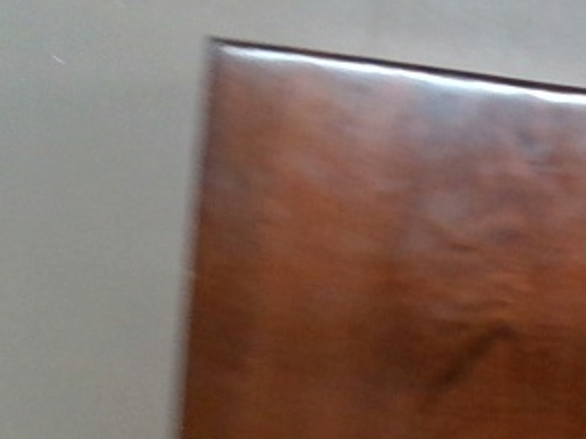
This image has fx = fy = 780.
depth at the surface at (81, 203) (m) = 0.640
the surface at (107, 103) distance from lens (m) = 0.627
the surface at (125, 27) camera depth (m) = 0.618
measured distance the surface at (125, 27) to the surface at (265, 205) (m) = 0.292
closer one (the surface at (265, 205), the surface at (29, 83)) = surface at (265, 205)
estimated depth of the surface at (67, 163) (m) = 0.640
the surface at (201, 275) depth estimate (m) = 0.395
